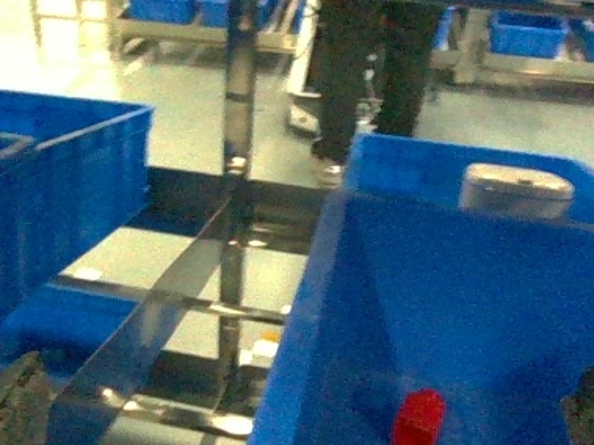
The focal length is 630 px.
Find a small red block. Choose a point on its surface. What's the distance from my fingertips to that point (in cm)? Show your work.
Where the fingertips would meet: pixel (306, 376), depth ≈ 10.1 cm
Small red block: pixel (423, 409), depth ≈ 49.6 cm
Forward = object depth - fingertip depth = 49.6 - 10.1 = 39.5 cm
Right of the fingertips ≈ 12.9 cm
Down from the fingertips ≈ 11.6 cm
Straight-line distance = sqrt(forward^2 + right^2 + down^2) = sqrt(39.5^2 + 12.9^2 + 11.6^2) = 43.1 cm
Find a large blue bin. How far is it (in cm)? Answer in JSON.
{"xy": [395, 166], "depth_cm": 94.3}
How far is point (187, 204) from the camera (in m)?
1.034
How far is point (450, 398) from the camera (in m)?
0.556
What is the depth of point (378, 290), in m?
0.559
